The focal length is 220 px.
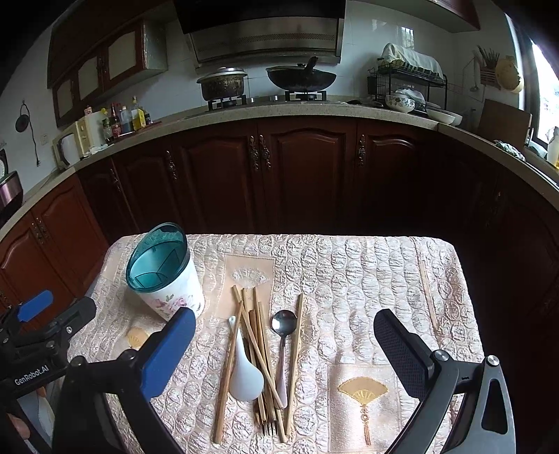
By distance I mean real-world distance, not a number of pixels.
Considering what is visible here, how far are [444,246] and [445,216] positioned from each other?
51.8 centimetres

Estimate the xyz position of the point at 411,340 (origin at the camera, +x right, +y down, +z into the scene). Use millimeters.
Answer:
(55, 41, 74)

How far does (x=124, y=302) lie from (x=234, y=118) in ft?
2.339

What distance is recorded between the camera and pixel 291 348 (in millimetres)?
292

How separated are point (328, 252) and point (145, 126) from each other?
1347 millimetres

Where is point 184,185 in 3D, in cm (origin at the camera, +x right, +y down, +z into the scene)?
(-45.8, -28.5, 90.2)

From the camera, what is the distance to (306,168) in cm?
83.9

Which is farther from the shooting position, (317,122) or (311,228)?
(311,228)

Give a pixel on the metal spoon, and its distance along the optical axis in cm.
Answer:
(284,335), 31.0 cm

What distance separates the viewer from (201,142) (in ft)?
2.537

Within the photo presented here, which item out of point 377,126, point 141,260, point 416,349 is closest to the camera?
point 416,349

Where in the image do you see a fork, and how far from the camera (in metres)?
[269, 428], 0.195 metres

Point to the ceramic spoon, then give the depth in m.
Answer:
(245, 374), 0.255 m

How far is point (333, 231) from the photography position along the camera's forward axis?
1.041 metres

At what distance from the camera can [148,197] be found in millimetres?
937

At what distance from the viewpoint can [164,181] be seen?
883mm

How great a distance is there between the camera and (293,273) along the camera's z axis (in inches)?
14.97

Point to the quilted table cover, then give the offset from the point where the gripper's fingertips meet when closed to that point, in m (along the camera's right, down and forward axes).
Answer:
[349,272], offset (0.117, 0.010, 0.237)

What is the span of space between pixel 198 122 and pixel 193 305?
72.6cm

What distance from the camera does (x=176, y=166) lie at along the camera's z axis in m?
0.838

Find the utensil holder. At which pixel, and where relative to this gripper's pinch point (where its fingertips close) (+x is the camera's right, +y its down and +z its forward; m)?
[168,279], offset (-0.158, 0.009, 0.133)

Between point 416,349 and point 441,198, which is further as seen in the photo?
point 441,198
